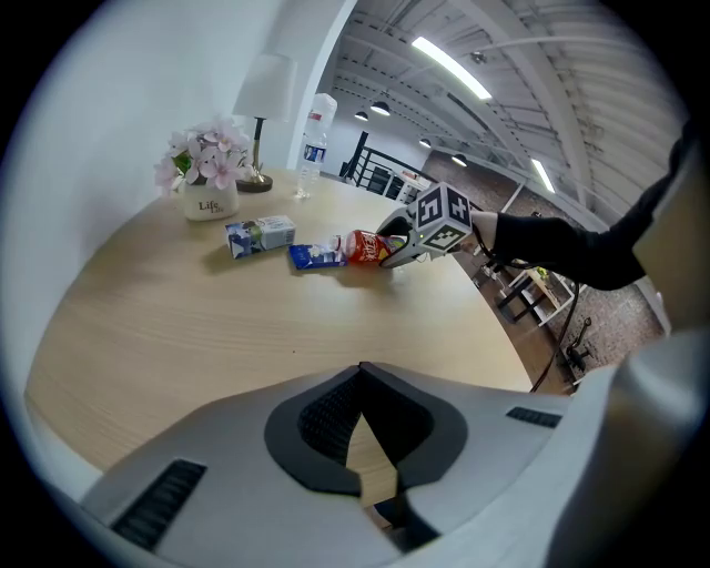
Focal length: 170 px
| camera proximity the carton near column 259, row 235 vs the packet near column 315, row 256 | carton |
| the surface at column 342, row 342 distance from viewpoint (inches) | 8.5 |
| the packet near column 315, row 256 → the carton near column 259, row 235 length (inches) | 4.2 |
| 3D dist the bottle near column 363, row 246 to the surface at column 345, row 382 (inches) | 10.4 |
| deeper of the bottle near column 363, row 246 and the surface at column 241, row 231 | bottle near column 363, row 246 |
